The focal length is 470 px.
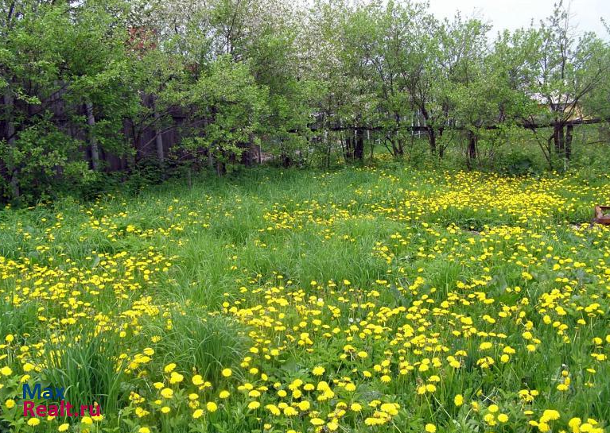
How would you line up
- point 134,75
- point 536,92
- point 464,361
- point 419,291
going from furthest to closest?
point 536,92 > point 134,75 > point 419,291 > point 464,361

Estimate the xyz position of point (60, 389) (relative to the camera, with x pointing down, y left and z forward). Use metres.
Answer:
(0.87, 1.23, 2.39)

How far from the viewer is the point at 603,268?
4307 mm

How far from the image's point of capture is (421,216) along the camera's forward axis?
6703 millimetres

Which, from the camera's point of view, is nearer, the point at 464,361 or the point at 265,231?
the point at 464,361

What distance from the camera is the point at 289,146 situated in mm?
10586

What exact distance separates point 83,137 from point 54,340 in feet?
21.6

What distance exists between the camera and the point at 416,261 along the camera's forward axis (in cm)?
469

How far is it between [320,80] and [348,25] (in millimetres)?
1678

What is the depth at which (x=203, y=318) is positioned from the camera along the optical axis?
3.13 m

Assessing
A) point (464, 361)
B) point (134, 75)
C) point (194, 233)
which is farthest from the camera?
point (134, 75)

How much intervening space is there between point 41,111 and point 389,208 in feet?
18.3

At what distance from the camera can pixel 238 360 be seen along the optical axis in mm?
2906

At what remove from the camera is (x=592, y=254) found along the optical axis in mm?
4789

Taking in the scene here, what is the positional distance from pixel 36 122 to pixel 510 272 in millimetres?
6861

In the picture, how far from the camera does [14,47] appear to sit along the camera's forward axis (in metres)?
6.42

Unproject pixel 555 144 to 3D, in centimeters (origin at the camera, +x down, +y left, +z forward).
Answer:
(-164, -568, 1068)

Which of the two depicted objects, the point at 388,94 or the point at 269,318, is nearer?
the point at 269,318

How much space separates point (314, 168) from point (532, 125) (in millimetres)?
5018

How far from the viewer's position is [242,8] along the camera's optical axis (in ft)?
31.1

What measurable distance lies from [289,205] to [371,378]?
15.2ft

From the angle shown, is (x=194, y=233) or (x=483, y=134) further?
(x=483, y=134)

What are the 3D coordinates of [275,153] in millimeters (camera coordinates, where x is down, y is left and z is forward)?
(-1407, 658, 10590)
